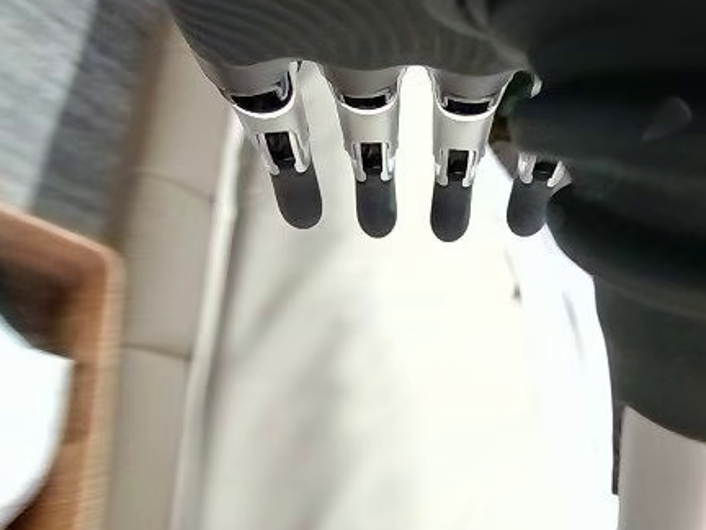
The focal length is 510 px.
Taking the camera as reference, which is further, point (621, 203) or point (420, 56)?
point (420, 56)

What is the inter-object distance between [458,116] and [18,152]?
30.95 inches

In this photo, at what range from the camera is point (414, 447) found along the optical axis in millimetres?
448

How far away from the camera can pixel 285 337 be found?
513mm

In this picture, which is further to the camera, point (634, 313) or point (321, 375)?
point (321, 375)

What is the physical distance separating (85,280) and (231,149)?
0.253 metres

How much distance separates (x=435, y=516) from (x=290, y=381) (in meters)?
0.184

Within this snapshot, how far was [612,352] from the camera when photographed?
0.212 feet

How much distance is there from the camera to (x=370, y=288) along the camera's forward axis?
52.6 cm

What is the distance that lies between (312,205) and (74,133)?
2.598ft

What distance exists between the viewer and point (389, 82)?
14.5 centimetres

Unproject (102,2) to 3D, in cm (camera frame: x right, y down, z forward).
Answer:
(-42.1, -43.8, 98.6)

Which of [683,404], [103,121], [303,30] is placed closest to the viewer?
[683,404]

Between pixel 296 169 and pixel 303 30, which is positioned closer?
pixel 303 30

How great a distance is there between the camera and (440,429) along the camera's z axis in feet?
1.537

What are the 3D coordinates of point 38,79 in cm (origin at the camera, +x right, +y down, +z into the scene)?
(-45.0, -26.1, 83.1)

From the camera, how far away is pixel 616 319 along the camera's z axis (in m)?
0.062

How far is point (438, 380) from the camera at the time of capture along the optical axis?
50.0cm

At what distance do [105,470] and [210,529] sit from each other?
0.327 ft

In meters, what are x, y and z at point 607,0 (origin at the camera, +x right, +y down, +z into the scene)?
(0.024, -0.025, 0.050)

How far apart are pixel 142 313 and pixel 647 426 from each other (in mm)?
528

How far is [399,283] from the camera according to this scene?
0.539m

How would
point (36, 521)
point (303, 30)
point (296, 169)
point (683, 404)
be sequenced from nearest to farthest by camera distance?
1. point (683, 404)
2. point (303, 30)
3. point (296, 169)
4. point (36, 521)
